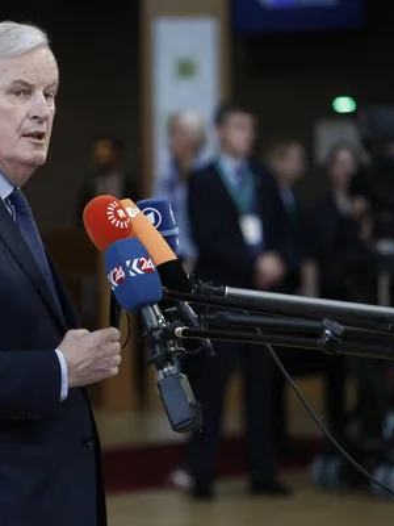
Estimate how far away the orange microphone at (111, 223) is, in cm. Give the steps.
Edge pixels: (94, 197), (117, 241)
Physical span across the view ~ 8.1 cm
Apparent span = sqrt((117 - 94)**2 + (241 - 197)**2) = 50 px
Focal length ~ 2240 px
Distance = focal length * physical span / apparent span = 2240 * 8.1 / 50 = 362.9 cm
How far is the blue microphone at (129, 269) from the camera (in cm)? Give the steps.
Edge pixels: (117, 240), (146, 306)
Physical span across the view ~ 11.4 cm
Apparent span = sqrt((146 - 117)**2 + (306 - 240)**2) = 72 px
Distance = focal length * physical span / apparent span = 2240 * 11.4 / 72 = 354.7 cm
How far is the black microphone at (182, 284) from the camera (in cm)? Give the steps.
Edge pixels: (173, 259), (207, 355)
Physical span across the view ~ 16.7 cm
Apparent span = sqrt((207 - 173)**2 + (355 - 259)**2) = 102 px
Distance = focal length * physical span / apparent span = 2240 * 16.7 / 102 = 366.7 cm
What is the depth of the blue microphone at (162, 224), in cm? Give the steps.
Edge pixels: (135, 202), (177, 253)
Physical span across the view ~ 11.8 cm
Apparent span = sqrt((177 - 135)**2 + (253 - 202)**2) = 66 px
Distance = focal length * physical span / apparent span = 2240 * 11.8 / 66 = 400.5 cm
